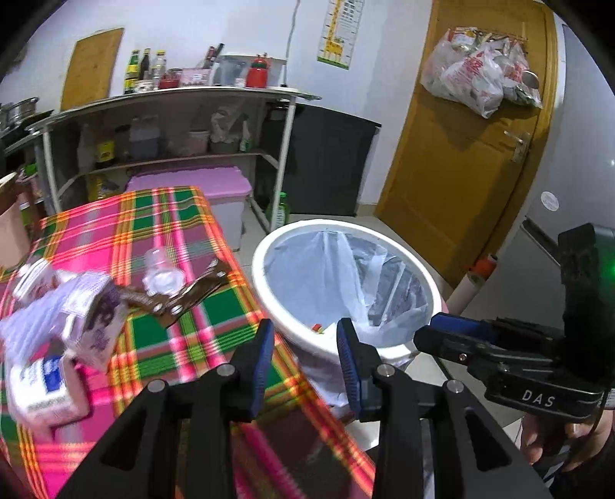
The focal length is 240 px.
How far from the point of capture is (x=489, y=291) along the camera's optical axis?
1.847 ft

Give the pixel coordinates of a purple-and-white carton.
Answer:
(96, 319)

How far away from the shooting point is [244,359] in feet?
0.283

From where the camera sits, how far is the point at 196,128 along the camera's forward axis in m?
0.998

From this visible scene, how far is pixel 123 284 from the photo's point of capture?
203 millimetres

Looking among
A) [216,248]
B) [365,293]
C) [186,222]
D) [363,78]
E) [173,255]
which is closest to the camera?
[173,255]

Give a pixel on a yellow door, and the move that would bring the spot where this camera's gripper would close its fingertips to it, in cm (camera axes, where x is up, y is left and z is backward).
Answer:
(461, 154), offset (62.7, -85.0, -83.4)

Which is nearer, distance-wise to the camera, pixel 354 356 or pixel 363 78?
pixel 354 356

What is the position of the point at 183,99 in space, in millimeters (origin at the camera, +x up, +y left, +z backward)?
(830, 604, -863)

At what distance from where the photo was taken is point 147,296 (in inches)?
7.45

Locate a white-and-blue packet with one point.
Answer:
(42, 392)

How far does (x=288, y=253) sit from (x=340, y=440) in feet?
0.838

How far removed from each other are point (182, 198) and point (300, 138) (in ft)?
3.271

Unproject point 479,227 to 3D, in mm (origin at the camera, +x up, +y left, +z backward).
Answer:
(187, -912, -969)

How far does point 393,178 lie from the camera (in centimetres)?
146.3

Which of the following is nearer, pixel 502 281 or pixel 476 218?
pixel 502 281

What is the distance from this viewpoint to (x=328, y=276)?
0.397 meters

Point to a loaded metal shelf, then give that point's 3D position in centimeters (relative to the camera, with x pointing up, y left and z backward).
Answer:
(162,96), at (59.8, 50.6, -57.0)

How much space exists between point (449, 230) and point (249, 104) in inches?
50.71

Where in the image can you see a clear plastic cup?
(162, 269)

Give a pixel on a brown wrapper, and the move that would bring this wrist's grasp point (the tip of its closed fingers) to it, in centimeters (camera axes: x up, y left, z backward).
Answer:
(192,296), offset (0.5, 10.3, -7.2)

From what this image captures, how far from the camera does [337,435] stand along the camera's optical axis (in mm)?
140

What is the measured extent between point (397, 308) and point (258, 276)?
9.05 inches
